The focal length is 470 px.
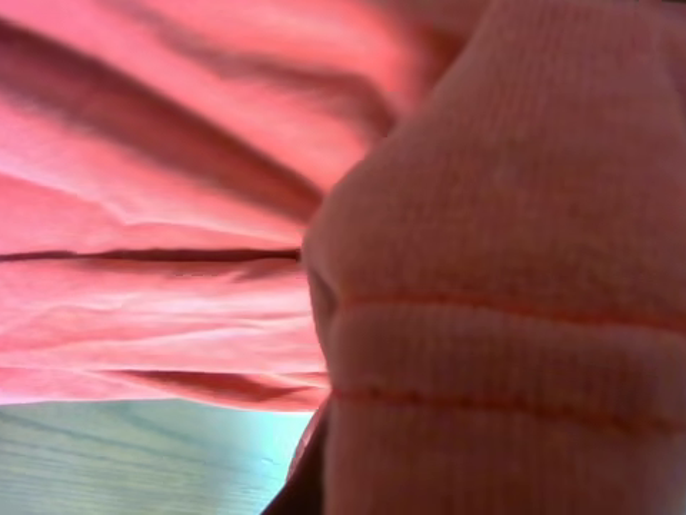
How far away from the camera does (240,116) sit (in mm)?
134

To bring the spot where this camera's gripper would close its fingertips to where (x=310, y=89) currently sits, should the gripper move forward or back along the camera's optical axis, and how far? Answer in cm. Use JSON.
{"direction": "forward", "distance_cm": 3.1}

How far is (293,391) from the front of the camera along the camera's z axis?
0.641 feet

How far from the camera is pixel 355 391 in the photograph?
6.2cm

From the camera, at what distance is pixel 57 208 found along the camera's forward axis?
0.486 feet

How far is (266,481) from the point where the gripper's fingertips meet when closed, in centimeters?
17.4

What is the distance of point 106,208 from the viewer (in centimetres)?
14.6

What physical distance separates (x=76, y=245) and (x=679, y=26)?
0.180 meters

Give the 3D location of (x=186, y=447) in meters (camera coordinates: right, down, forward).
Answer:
(-0.077, 0.094, 0.236)

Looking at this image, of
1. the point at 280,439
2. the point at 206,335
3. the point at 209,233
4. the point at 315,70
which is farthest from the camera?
the point at 280,439

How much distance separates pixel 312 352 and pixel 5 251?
10.6cm

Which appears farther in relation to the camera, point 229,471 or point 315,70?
point 229,471

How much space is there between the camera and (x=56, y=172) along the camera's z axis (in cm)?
13.9

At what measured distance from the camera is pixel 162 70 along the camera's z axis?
0.130 m

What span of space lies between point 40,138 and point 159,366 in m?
0.095

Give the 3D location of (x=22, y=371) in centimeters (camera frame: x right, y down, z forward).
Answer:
(-13.1, 4.7, 20.2)

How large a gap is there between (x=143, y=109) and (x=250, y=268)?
55 mm

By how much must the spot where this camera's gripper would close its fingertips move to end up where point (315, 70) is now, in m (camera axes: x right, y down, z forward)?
(-0.015, -0.084, 0.029)

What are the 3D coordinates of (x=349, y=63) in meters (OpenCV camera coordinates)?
(0.002, -0.051, 0.122)

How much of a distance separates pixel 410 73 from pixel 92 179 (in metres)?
0.095

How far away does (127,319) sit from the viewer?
170 mm

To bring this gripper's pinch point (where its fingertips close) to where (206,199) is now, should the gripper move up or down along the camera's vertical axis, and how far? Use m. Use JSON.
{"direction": "up", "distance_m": 0.051}

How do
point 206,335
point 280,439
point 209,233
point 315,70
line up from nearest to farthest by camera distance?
point 315,70
point 209,233
point 206,335
point 280,439

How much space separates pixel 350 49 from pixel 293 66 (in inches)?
0.62

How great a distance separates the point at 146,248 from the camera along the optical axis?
155mm

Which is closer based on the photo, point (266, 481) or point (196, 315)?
point (196, 315)

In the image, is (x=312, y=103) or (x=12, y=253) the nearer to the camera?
(x=312, y=103)
